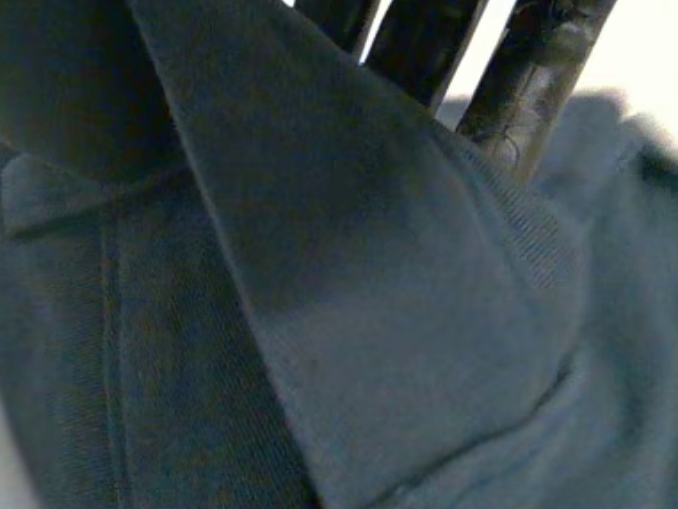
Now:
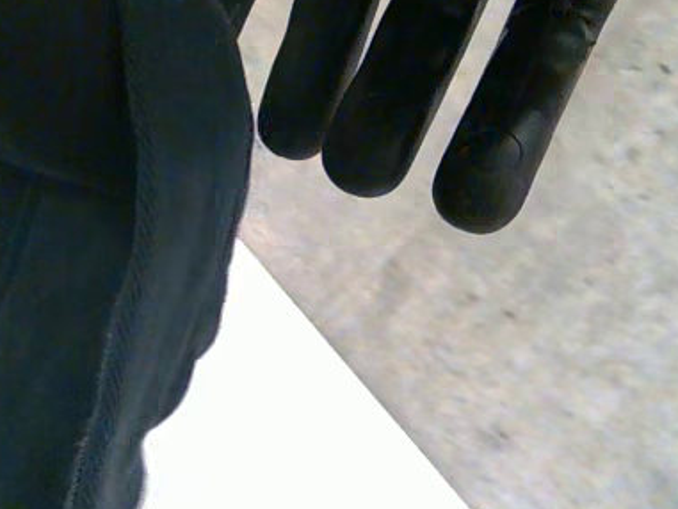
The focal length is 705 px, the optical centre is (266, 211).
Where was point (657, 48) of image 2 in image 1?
out of view
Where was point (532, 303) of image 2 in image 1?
out of view
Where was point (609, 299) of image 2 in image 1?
out of view
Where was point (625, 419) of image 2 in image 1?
out of view
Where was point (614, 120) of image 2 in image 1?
out of view
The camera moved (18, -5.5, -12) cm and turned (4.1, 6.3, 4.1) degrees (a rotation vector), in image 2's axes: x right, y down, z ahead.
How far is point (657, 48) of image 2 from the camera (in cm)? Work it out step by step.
Same point in image 1: out of view, so can't triangulate
Estimated depth ~ 62.5 cm
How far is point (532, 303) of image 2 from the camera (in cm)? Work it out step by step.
Same point in image 1: out of view, so can't triangulate
Estimated depth ~ 67.5 cm
